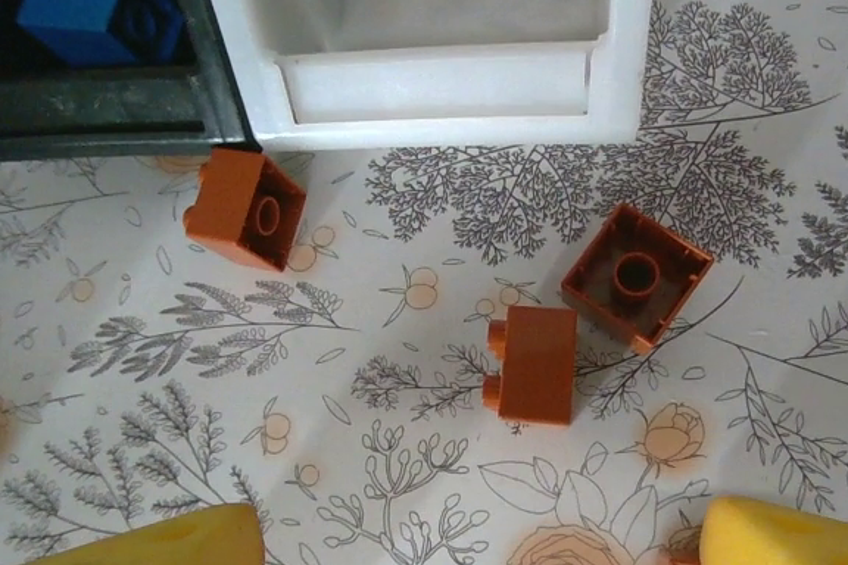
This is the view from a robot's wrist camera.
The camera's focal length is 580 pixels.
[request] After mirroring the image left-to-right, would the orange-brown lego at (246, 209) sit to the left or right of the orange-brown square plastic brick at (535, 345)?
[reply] right
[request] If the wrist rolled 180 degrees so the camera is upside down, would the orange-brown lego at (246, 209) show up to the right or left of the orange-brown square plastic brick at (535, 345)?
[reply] right
